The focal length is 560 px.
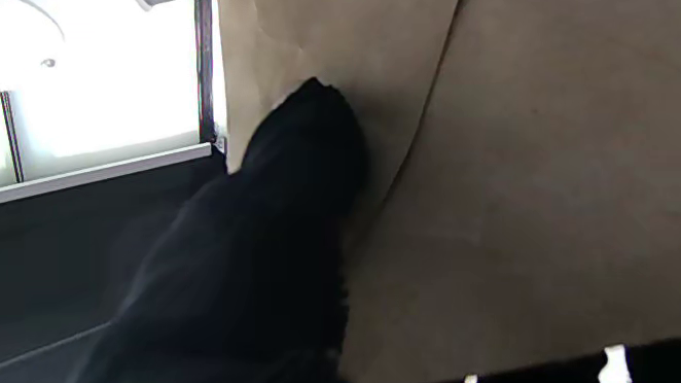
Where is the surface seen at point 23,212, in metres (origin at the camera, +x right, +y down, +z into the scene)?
(-1.616, 0.095, 3.096)

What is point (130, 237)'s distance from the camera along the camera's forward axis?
310.1cm

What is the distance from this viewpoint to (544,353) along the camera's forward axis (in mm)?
103

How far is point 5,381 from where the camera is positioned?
8.890ft

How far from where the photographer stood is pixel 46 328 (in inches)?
112.25

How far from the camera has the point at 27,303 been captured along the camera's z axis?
289.8 centimetres

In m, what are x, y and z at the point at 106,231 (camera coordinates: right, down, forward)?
(-1.201, 0.193, 3.099)

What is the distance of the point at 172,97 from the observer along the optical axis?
10.077ft

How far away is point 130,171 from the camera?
10.764ft

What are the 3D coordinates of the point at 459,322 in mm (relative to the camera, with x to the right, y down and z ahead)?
(23, 25, 107)

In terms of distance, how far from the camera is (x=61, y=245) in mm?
3038

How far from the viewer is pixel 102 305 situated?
293.2cm
